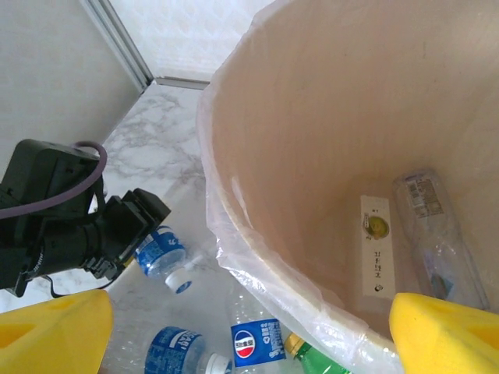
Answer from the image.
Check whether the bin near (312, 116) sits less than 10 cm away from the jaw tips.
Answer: No
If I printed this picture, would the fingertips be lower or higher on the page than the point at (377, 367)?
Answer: Higher
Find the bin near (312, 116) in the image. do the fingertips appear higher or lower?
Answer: Lower
